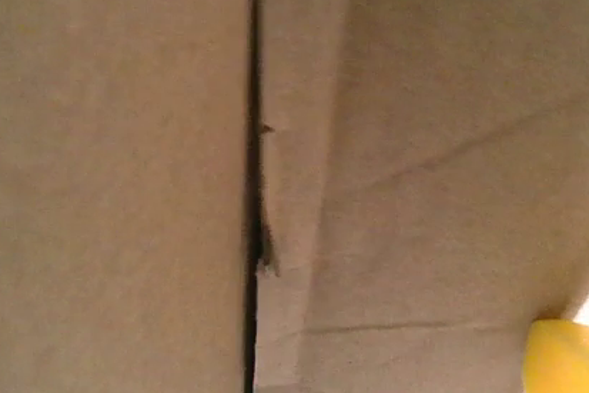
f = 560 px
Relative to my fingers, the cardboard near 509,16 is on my right.
